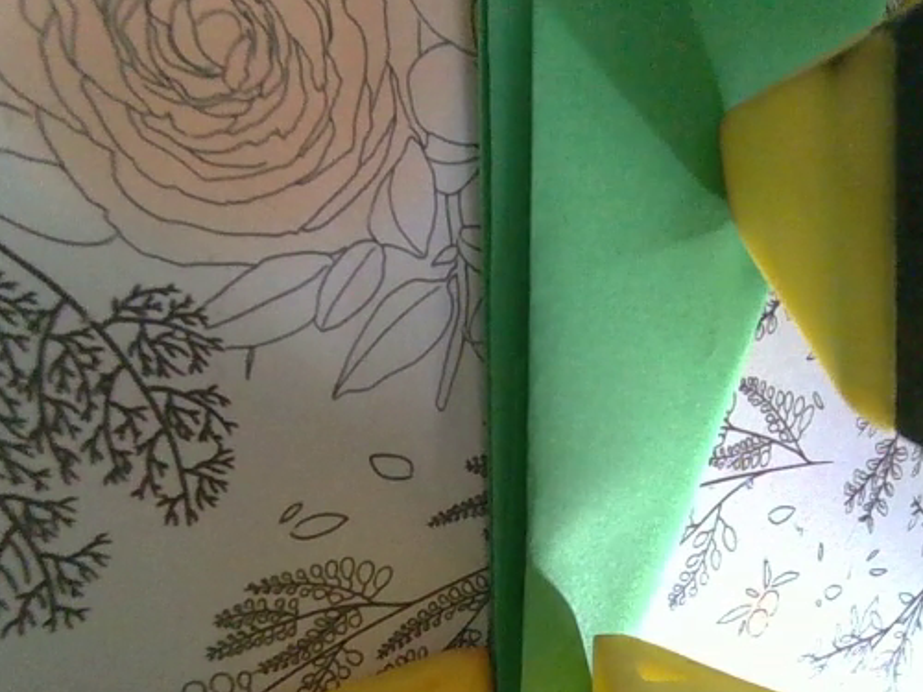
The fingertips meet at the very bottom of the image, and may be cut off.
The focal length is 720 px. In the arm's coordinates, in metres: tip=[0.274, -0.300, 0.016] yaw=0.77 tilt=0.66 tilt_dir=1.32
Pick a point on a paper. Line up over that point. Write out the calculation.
Paper: pixel (619, 336)
Going straight down, the gripper lands at: (531, 669)
Error right in the picture ≈ 0.013 m
Error up in the picture ≈ 0.043 m
Picture right, in the arm's axes = (cos(yaw), sin(yaw)) = (cos(0.77), sin(0.77)) = (0.718, 0.696)
Picture up, in the arm's axes = (-sin(yaw), cos(yaw)) = (-0.696, 0.718)
Move = error right * picture right + error up * picture up = 0.013 * (0.718, 0.696) + 0.043 * (-0.696, 0.718) = (-0.021, 0.040) m
New position = tip + move = (0.274, -0.300) + (-0.021, 0.040) = (0.253, -0.260) m
Distance to move = sqrt((-0.021)^2 + 0.040^2) = 0.045 m
Lined up before the move (within 0.02 m)? 0.045 >= 0.02, so no
